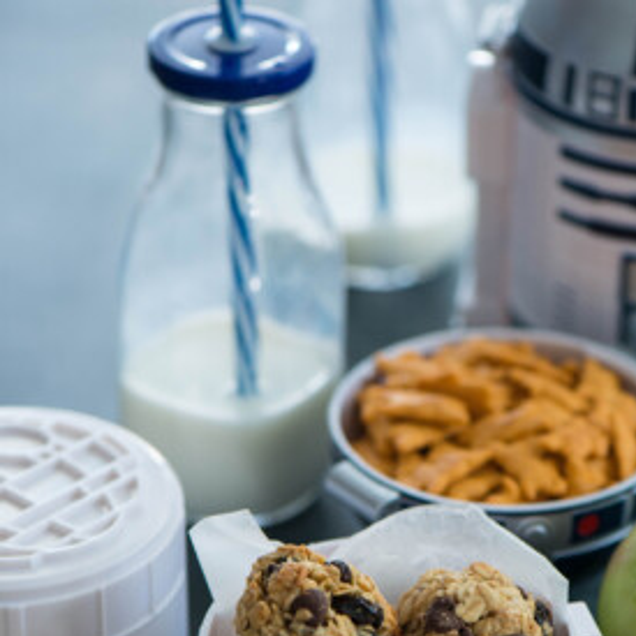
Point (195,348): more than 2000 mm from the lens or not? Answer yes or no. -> No.
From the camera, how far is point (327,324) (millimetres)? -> 1103 mm.
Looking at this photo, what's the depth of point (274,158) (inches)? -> 41.8 in.
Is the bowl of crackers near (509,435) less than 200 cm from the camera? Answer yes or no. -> Yes.
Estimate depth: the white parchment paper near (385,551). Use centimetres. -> 92.5 cm.
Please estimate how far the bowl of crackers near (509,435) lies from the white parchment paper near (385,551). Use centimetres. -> 12.7 cm.
